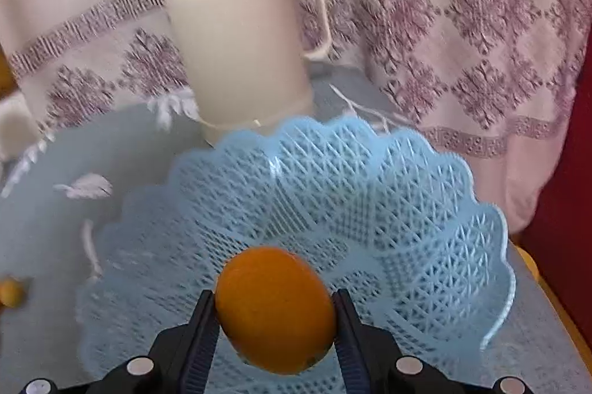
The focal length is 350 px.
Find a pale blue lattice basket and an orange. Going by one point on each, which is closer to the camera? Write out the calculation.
Pale blue lattice basket: pixel (384, 215), depth ~ 21.3 cm
Orange: pixel (276, 312), depth ~ 10.1 cm
Compare the depths: 10.1 < 21.3
Closer to the camera: orange
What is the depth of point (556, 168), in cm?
74.7
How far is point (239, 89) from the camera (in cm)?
30.4
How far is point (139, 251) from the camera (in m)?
0.203
